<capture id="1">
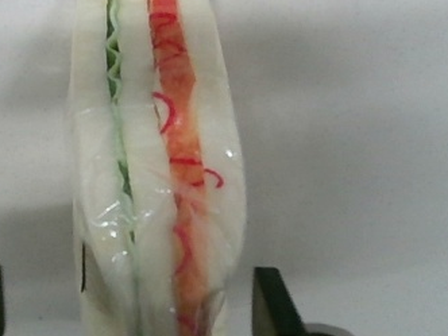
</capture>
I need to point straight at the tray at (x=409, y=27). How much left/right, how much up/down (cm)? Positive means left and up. [-11.2, +7.9]
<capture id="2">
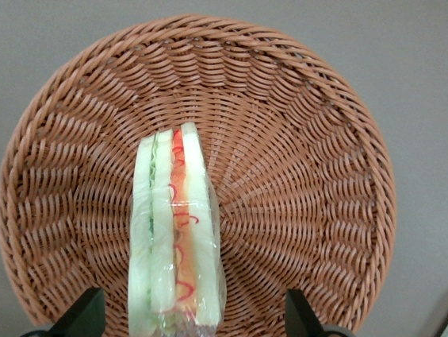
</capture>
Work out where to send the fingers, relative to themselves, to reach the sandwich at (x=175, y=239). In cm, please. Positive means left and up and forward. [+1.3, +2.5, +1.6]
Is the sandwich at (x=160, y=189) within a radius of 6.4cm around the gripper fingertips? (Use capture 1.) yep
